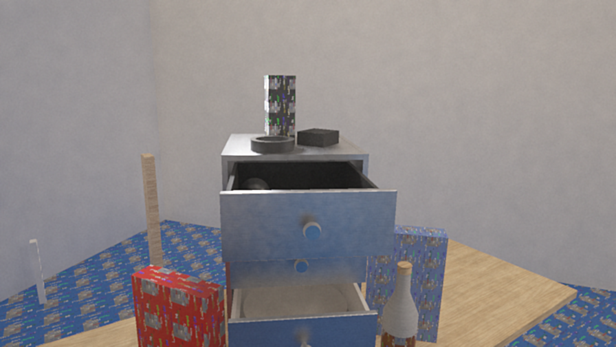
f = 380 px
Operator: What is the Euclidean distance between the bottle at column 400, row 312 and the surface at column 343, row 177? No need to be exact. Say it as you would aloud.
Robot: Thirty-three centimetres
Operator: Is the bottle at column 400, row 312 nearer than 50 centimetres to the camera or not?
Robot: No
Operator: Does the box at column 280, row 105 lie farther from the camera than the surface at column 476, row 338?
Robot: No
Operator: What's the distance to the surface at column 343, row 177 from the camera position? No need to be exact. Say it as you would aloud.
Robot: Ninety-two centimetres
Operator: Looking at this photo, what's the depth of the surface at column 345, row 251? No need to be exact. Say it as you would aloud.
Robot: Sixty-two centimetres
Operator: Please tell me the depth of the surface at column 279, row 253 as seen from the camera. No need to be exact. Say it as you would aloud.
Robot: Sixty-one centimetres
